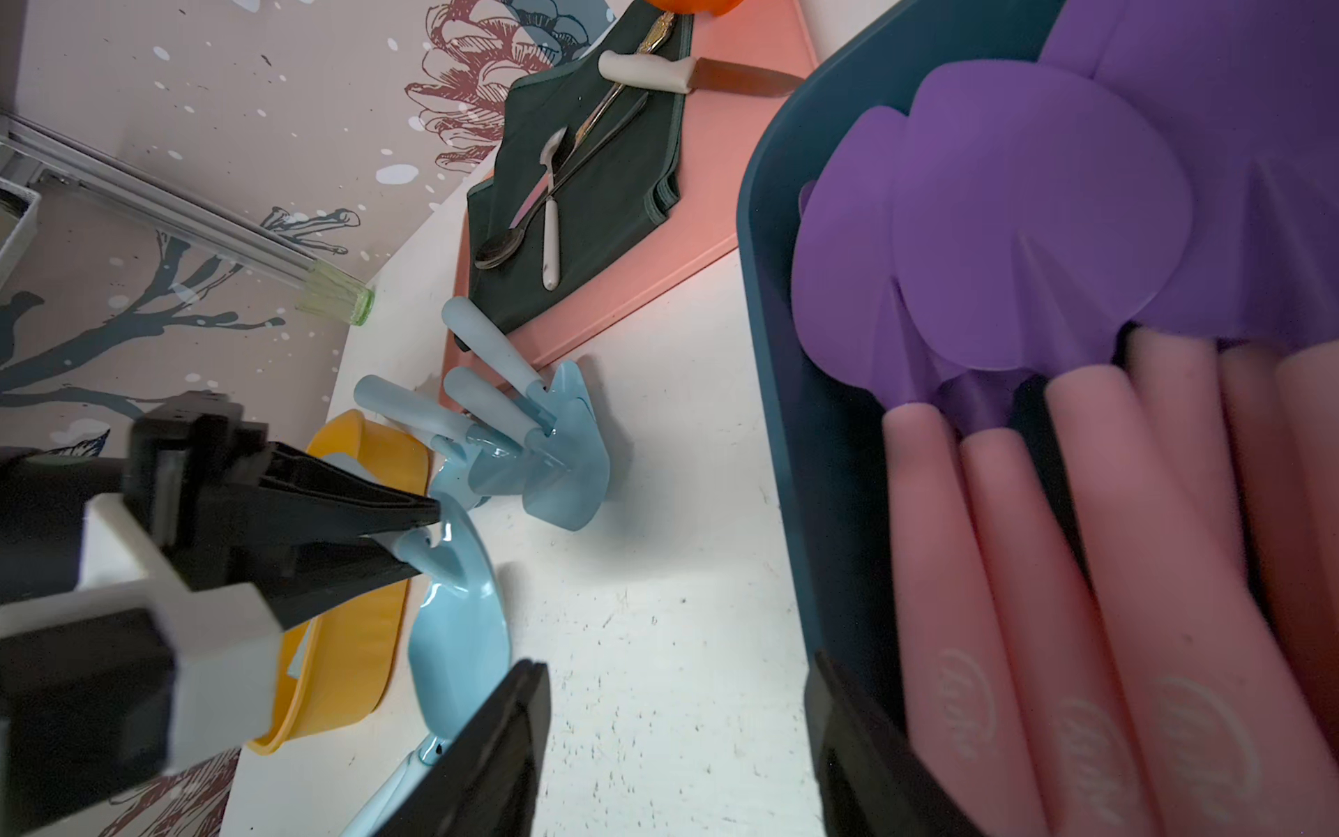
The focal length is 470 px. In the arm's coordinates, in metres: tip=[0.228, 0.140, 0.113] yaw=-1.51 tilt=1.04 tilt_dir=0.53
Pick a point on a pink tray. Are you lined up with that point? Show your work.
Pink tray: at (760, 36)
Going straight down, the gripper lands at: (853, 661)
Offset right in the image ~ -0.006 m
Offset up in the image ~ 0.334 m
Image right, in the arm's axes = (cos(yaw), sin(yaw)) = (cos(-1.51), sin(-1.51)) = (0.061, -0.998)
Image up, in the arm's axes = (-sin(yaw), cos(yaw)) = (0.998, 0.061)
Move = offset right * image right + offset up * image up = -0.006 * (0.061, -0.998) + 0.334 * (0.998, 0.061) = (0.333, 0.026) m
Target = tip + move = (0.228, 0.140) + (0.333, 0.026) = (0.561, 0.166) m
Distance to move = sqrt(0.333**2 + 0.026**2) = 0.334 m
Lined up (within 0.02 m)? 0.334 >= 0.02, so no
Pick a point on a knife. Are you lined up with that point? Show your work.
Knife: at (639, 71)
Going straight down, the gripper lands at: (853, 661)
Offset right in the image ~ -0.093 m
Offset up in the image ~ 0.361 m
Image right, in the arm's axes = (cos(yaw), sin(yaw)) = (cos(-1.51), sin(-1.51)) = (0.061, -0.998)
Image up, in the arm's axes = (-sin(yaw), cos(yaw)) = (0.998, 0.061)
Move = offset right * image right + offset up * image up = -0.093 * (0.061, -0.998) + 0.361 * (0.998, 0.061) = (0.355, 0.115) m
Target = tip + move = (0.228, 0.140) + (0.355, 0.115) = (0.583, 0.255) m
Distance to move = sqrt(0.355**2 + 0.115**2) = 0.373 m
Lined up (within 0.02 m)? 0.373 >= 0.02, so no
